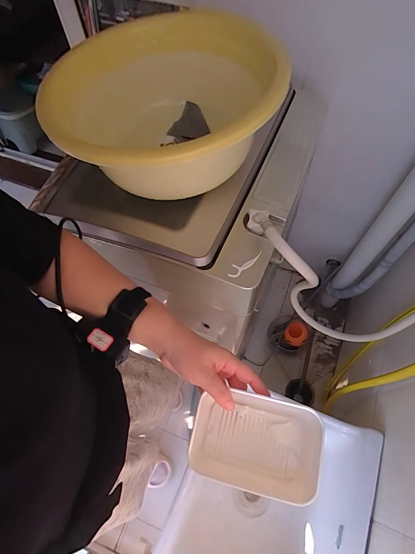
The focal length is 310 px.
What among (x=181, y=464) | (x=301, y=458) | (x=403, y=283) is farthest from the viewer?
(x=181, y=464)

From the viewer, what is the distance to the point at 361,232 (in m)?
1.201

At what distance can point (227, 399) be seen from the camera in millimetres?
356

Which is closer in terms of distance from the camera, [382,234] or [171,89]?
[171,89]

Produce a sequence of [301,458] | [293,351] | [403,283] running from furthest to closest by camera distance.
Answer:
[293,351]
[403,283]
[301,458]

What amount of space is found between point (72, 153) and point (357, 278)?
1093 millimetres

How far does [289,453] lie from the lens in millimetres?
358

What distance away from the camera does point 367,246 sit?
1.153 m

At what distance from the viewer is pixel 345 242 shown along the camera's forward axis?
1274 millimetres

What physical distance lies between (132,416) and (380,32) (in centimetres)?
101.0

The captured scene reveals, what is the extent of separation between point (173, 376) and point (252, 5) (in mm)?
1002

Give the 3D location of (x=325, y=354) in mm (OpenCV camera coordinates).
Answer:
(523, 343, 1366)

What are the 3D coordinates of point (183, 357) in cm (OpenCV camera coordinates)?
(-2.8, 9.5, 36.5)

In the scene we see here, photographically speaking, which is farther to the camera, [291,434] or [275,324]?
[275,324]

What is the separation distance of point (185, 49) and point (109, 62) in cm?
14.6

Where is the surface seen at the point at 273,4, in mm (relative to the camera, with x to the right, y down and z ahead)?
(165, -685, 803)

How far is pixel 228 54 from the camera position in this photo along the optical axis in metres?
0.560

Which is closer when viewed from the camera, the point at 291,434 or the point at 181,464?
the point at 291,434

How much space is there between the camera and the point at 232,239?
1.809 feet

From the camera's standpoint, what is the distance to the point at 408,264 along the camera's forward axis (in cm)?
97.5

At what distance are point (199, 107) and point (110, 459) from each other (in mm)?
642

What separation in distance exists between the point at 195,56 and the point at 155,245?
365mm

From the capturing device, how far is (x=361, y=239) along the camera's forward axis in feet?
3.909
